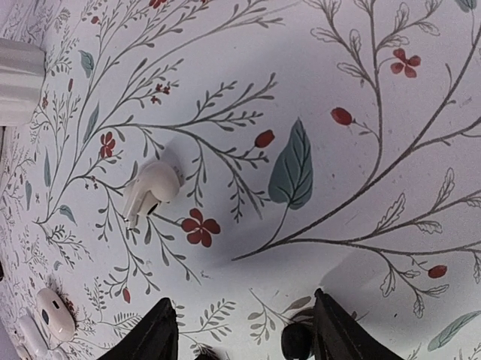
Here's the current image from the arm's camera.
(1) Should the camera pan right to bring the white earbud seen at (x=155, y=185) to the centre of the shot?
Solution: No.
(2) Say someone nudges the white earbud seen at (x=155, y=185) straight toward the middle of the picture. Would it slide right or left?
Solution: Right.
